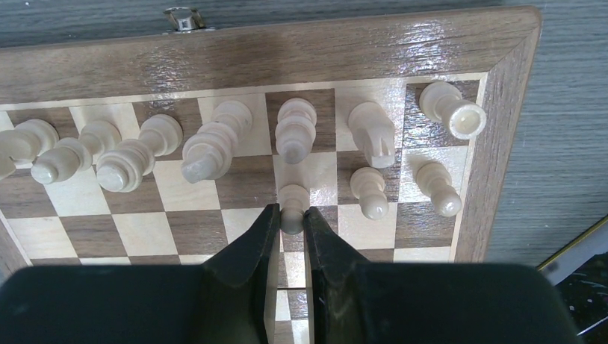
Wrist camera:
the cream pawn at (292,206) z distance from camera:
14.4 cm.
the point at (293,293) depth:
19.6 cm.
viewer distance to the point at (585,81):
16.2 cm.
